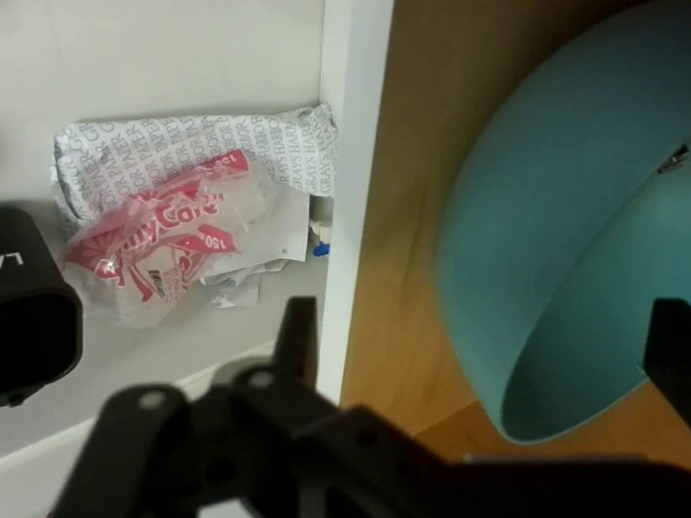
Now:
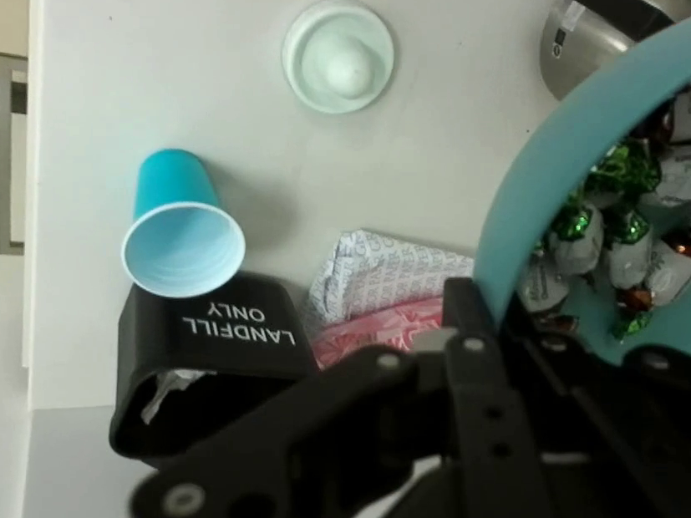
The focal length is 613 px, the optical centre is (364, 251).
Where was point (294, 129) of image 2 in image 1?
out of view
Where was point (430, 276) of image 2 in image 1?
[177, 147]
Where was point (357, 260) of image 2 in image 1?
[75, 156]
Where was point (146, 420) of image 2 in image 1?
out of view
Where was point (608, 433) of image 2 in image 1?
on the gripper
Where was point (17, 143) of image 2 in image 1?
out of view
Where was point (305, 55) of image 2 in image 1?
out of view
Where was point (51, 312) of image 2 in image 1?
out of view
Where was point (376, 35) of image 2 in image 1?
out of view
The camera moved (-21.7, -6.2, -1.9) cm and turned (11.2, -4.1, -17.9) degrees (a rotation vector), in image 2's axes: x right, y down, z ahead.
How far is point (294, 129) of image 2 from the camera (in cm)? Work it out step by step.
In image 1: out of view, so can't triangulate
Depth by eye ≈ 60.1 cm
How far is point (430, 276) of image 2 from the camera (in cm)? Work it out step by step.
In image 1: (177, 147)
Lens distortion: small
With the camera's turn undone = (177, 147) rotated by (-11.2, 4.1, 17.9) degrees = (248, 223)
Shift in x = 248 - 430 = -182 px
Pixels from centre = 248 - 364 = -116 px
Depth = (focal length · move right - pixels from centre · move ahead) / shift = (613 · (-21.7) - (-116) · (-1.9)) / (-182) = (-13302.1 - 220.4) / (-182) = -13522.5 / (-182) = 74.3 cm
